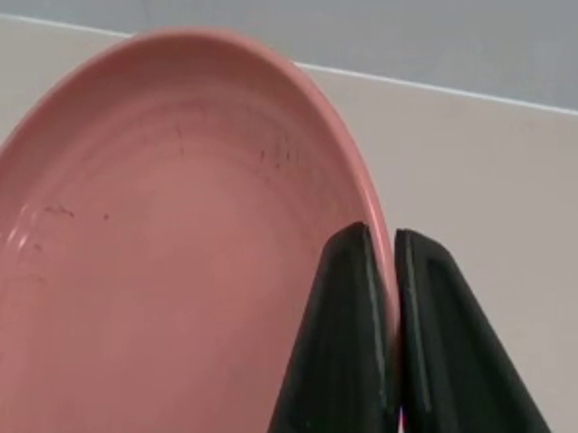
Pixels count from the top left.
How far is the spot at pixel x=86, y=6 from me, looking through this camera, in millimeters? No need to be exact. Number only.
770
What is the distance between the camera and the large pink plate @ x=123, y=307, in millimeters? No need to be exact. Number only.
173
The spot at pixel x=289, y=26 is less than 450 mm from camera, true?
no
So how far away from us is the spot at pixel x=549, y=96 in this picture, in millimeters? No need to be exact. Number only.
602
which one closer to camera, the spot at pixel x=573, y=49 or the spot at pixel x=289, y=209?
spot at pixel x=289, y=209
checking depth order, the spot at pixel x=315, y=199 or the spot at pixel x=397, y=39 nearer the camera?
spot at pixel x=315, y=199
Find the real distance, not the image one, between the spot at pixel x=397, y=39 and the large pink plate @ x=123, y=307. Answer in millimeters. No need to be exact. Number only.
526
